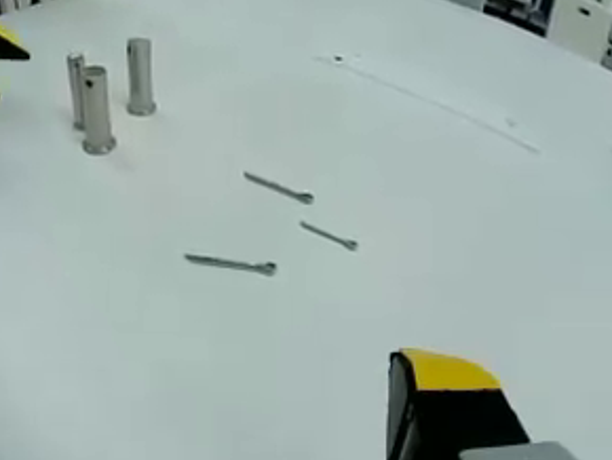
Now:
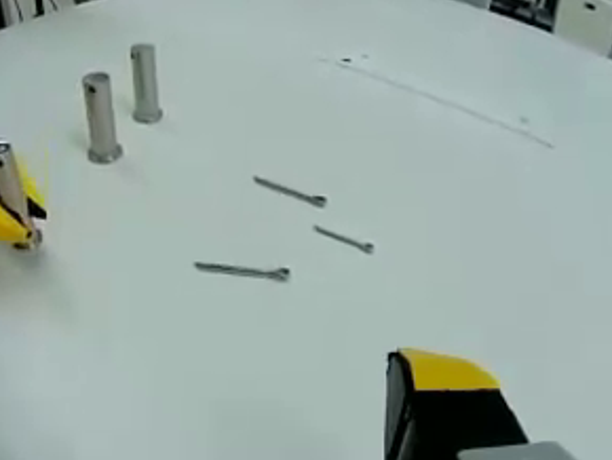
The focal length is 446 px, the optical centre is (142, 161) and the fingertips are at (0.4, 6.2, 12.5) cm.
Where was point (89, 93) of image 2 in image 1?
[86, 86]
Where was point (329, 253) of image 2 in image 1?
[314, 249]
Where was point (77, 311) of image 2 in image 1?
[67, 301]
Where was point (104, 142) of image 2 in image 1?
[99, 134]
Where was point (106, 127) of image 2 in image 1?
[101, 119]
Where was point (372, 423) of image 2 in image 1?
[369, 423]
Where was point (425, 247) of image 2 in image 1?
[409, 247]
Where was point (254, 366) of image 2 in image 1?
[241, 357]
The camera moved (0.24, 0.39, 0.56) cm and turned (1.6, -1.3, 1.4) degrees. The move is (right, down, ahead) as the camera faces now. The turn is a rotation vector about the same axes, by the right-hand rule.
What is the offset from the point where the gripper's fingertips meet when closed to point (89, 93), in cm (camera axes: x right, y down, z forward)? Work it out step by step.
Match in image 1: (86, 86)
Lens distortion: small
Without the rotation = (86, 86) rotated by (-1.6, 1.3, -1.4) degrees = (95, 100)
Shift in y = 100 − 93 = 7 px, too small to triangulate
Depth ≈ 30.6 cm
Right of the camera = (x − centre x) × depth ÷ focal length = (89 − 142) × 30.6 ÷ 446 = -3.6 cm
Down from the camera = (y − centre y) × depth ÷ focal length = (93 − 161) × 30.6 ÷ 446 = -4.7 cm
From the fingertips = (right, down, depth) − fingertips = (-3.6, -4.7, 30.6) − (0.4, 6.2, 12.5) = (-4.0, -10.9, 18.1) cm
Between the fingers? no
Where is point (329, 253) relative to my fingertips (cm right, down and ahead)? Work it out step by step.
Match in image 1: (314, 249)
Lens distortion: too large to triangulate
Depth ≈ 23.7 cm
Right of the camera ≈ 10.7 cm
Down from the camera ≈ 5.3 cm
From the fingertips = (right, down, depth) − fingertips = (10.7, 5.3, 23.7) − (0.4, 6.2, 12.5) = (10.3, -0.9, 11.2) cm
Between the fingers? no
